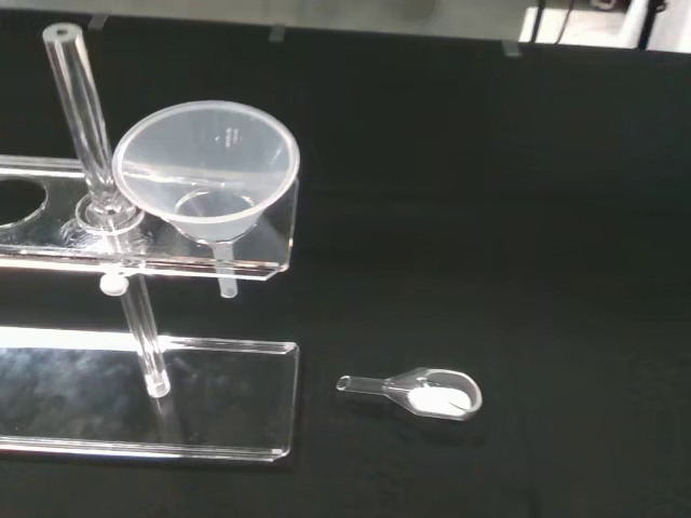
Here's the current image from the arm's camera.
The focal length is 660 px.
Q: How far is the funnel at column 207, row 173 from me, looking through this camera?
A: approx. 0.367 m
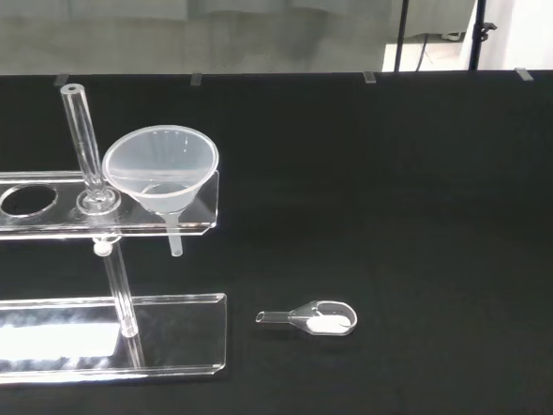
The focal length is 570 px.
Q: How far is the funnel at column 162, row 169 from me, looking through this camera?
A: approx. 0.490 m
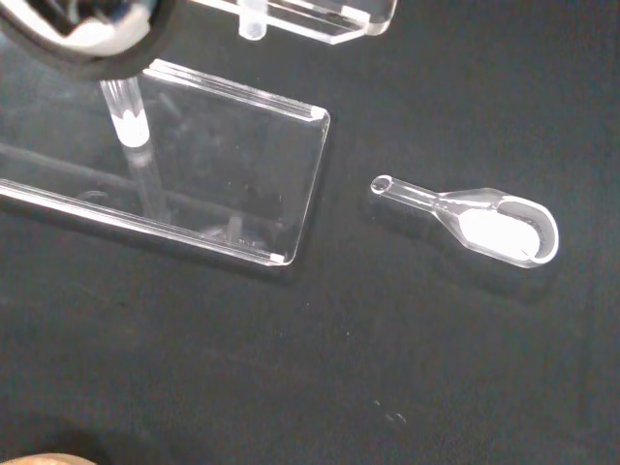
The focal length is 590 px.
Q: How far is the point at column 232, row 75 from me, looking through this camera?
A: approx. 0.341 m
